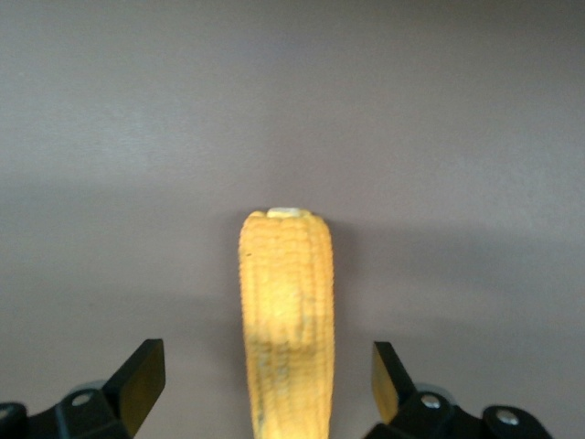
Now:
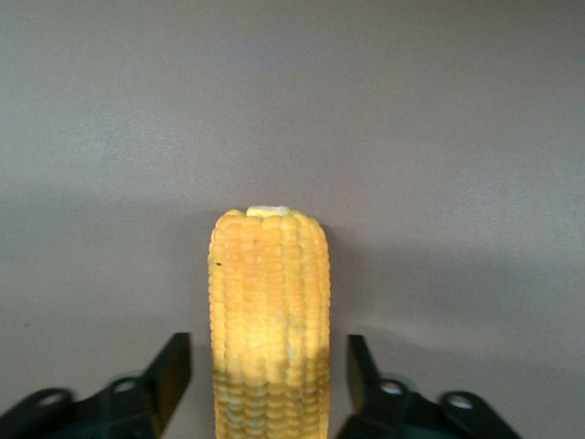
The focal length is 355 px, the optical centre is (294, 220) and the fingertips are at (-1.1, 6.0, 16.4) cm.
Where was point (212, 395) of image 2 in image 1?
[245, 353]
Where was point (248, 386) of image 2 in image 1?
[273, 344]
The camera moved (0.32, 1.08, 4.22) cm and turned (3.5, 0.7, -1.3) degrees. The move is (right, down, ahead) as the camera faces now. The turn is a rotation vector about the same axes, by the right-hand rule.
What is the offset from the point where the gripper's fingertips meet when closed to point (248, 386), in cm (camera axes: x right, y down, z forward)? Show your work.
Same point in image 1: (273, 344)
Lens distortion: small
Corrected for the turn = (273, 344) rotated by (-3.5, -0.7, 1.3) degrees = (265, 368)
Parallax in y = 368 - 386 = -18 px
Pixels from centre = 368 - 220 = 148 px
Depth = (focal length * move down - pixels from centre * move ahead) / parallax = (355 * 1.08 - 148 * 4.22) / (-18) = (383.4 - 624.56) / (-18) = -241.16 / (-18) = 13.4 cm
Right of the camera = (x - centre x) * depth / focal length = (248 - 294) * 13.4 / 355 = -1.7 cm
Down from the camera = (y - centre y) * depth / focal length = (386 - 220) * 13.4 / 355 = 6.3 cm
Offset = (right, down, depth) - fingertips = (-1.7, 6.3, 13.4) - (-1.1, 6.0, 16.4) = (-0.6, 0.3, -3.0) cm
Between the fingers? maybe
